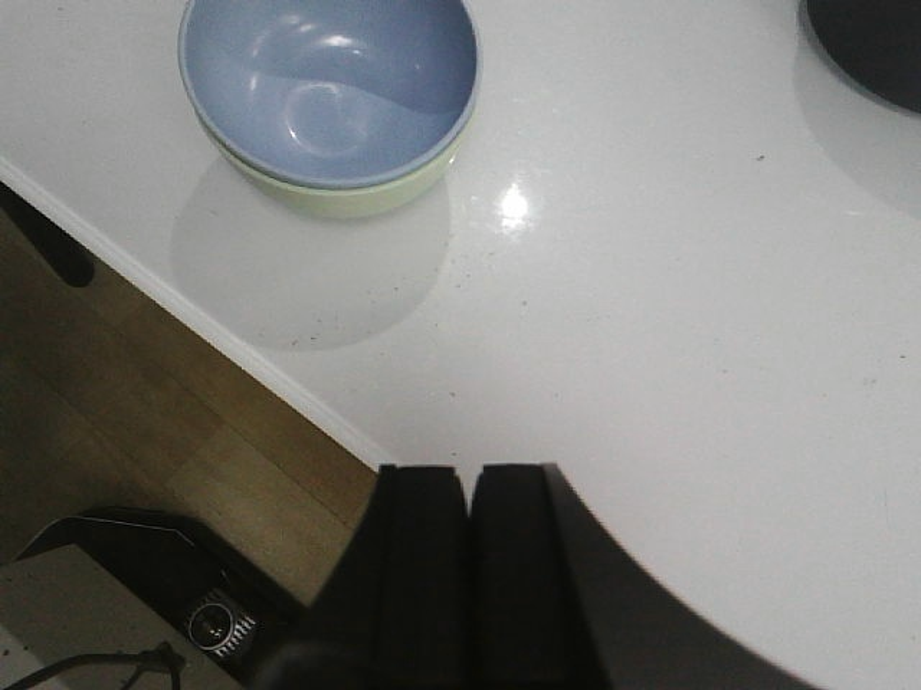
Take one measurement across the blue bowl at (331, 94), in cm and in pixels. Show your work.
Physical span ≈ 12.5 cm
Edge pixels: (189, 94), (474, 94)
Span in the image = 474 - 189 = 285 px
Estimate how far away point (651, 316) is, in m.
0.36
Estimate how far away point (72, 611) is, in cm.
75.5
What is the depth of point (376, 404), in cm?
33.6
